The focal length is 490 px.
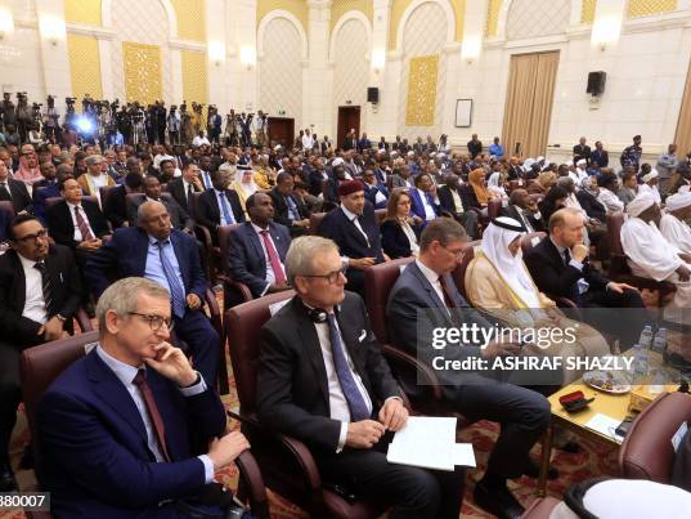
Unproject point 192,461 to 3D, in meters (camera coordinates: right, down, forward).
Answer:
(-0.46, 0.61, 1.47)

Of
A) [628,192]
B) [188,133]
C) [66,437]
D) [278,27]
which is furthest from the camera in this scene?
[278,27]

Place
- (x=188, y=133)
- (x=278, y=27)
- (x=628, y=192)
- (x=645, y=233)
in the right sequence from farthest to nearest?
1. (x=278, y=27)
2. (x=188, y=133)
3. (x=628, y=192)
4. (x=645, y=233)

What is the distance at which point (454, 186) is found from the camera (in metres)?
6.65

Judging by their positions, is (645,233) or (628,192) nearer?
(645,233)

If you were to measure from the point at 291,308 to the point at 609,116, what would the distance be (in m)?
12.2

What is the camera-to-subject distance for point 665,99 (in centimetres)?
1090

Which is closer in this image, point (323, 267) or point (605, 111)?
point (323, 267)

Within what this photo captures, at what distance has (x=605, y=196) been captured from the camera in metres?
6.80

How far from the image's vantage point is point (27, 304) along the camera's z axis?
2594 millimetres

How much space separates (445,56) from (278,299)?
1455 centimetres

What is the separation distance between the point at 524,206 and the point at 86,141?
11.4 metres

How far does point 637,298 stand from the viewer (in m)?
3.28

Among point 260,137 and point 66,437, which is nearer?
point 66,437

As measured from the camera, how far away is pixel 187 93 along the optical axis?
15367 mm

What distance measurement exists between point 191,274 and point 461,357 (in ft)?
5.88

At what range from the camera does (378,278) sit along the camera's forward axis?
2.60m

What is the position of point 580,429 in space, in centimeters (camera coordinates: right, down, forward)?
(98, 71, 203)

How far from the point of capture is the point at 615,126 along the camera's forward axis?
455 inches

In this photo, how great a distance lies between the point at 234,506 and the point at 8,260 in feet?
6.15

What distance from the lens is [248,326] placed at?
6.48 ft

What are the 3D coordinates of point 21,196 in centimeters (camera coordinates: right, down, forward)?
(-344, -67, 516)

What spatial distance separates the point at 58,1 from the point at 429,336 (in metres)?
14.3
